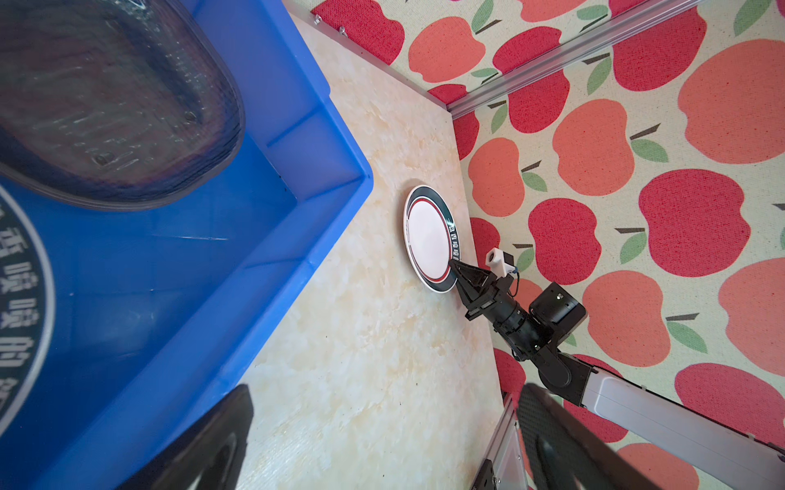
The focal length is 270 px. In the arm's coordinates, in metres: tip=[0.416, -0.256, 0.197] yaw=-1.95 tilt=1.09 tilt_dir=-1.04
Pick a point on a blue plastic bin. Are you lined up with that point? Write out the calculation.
Blue plastic bin: at (181, 281)
Spot straight below the gripper: (197, 365)
Offset right in the image ~ -0.021 m
Offset up in the image ~ 0.056 m
Image right, in the arm's axes = (cos(yaw), sin(yaw)) = (cos(-1.95), sin(-1.95)) = (-0.370, -0.929)
Image up, in the arm's axes = (-sin(yaw), cos(yaw)) = (0.929, -0.370)
Move = offset right * image right + offset up * image up = -0.021 * (-0.370, -0.929) + 0.056 * (0.929, -0.370) = (0.060, -0.001) m
Target = tip + move = (0.416, -0.256) + (0.060, -0.001) = (0.476, -0.257) m
Length of the move = sqrt(0.060**2 + (-0.001)**2) = 0.060 m
Lined up (within 0.02 m)? 0.060 >= 0.02, so no
